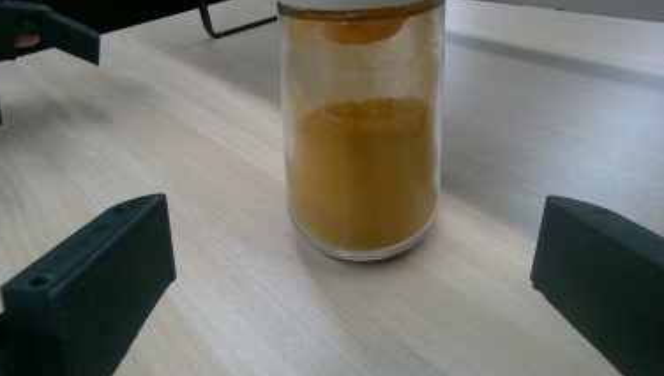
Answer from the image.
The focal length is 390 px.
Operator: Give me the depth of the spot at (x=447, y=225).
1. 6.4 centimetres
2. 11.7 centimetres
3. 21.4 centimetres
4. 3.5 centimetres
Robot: 3
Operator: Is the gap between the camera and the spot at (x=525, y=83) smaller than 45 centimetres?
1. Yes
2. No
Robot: 1
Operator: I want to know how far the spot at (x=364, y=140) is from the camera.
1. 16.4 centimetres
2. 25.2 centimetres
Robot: 1
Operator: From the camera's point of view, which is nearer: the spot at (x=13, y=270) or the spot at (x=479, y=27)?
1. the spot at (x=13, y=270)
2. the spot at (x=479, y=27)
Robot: 1
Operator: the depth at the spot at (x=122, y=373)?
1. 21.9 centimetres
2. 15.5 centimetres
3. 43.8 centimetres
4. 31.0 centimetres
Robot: 2
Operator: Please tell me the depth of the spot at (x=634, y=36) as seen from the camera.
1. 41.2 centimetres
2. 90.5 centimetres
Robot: 1
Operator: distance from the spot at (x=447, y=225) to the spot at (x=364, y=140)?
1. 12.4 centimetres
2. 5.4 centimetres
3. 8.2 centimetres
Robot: 3
